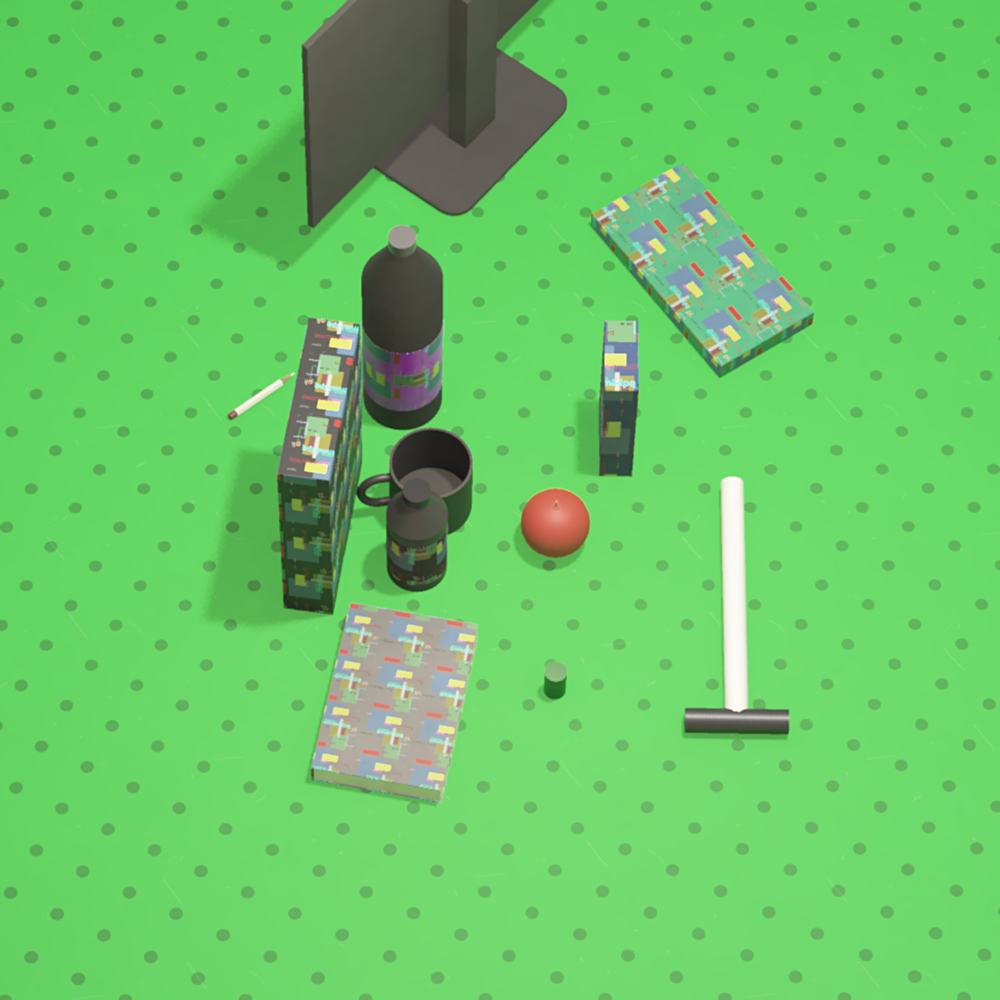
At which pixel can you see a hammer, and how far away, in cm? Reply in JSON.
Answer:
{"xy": [735, 636], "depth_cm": 482.1}

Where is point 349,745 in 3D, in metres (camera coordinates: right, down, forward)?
(-0.158, 0.258, 4.742)

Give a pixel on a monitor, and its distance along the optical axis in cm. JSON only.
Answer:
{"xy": [419, 101], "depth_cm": 504.9}

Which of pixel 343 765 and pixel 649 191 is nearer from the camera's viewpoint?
pixel 343 765

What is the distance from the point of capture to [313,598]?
190.19 inches

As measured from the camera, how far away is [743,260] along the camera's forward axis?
5.074 meters

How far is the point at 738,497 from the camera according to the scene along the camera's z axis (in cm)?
491.3

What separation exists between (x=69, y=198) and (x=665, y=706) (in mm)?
931

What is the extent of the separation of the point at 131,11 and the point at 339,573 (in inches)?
31.94

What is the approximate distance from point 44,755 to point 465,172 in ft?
2.856

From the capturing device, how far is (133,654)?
190.04 inches

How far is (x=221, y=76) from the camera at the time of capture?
17.150ft

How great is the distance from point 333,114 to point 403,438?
357 millimetres

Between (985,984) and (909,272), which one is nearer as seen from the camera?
(985,984)

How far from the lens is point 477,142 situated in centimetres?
517.2

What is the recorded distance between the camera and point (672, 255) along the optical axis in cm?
507.6

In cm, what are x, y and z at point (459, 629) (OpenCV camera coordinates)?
(-4.3, 13.8, 481.7)

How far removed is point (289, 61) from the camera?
17.192ft
